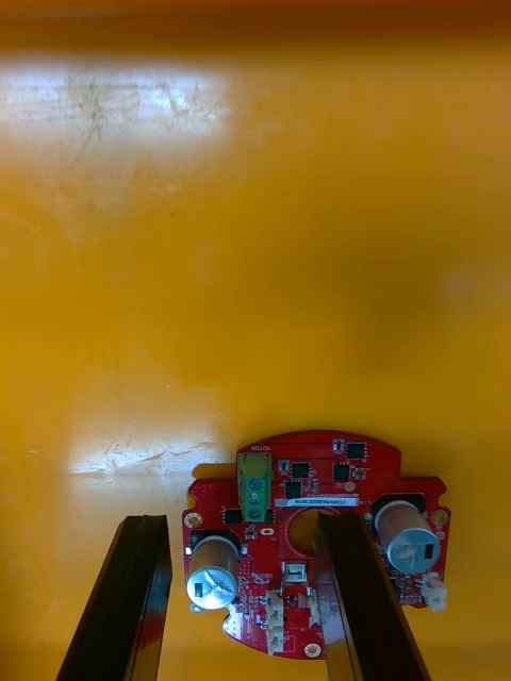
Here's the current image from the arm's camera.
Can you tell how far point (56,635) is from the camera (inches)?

6.8 in

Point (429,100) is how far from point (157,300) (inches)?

3.5 in

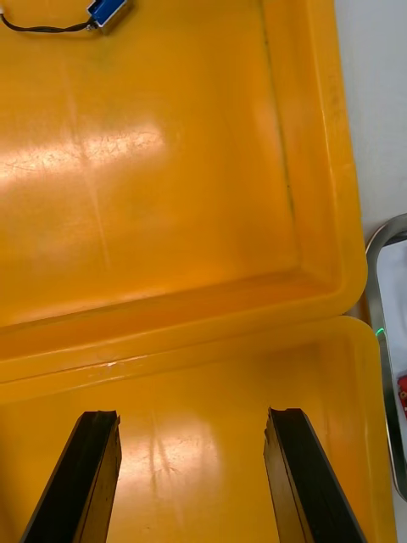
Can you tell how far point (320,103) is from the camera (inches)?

7.5 in

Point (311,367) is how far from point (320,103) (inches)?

8.2 in

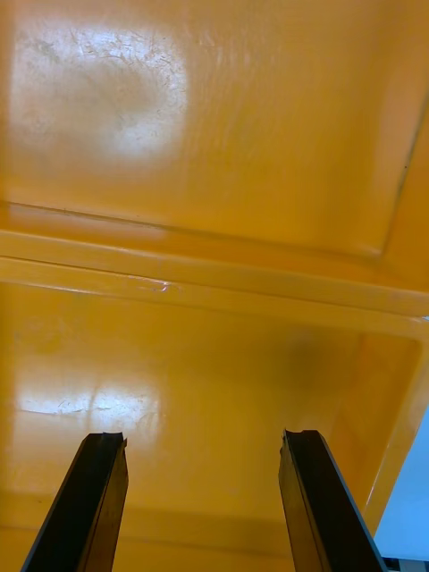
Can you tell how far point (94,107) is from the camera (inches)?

9.1 in

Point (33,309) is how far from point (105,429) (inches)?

4.7 in

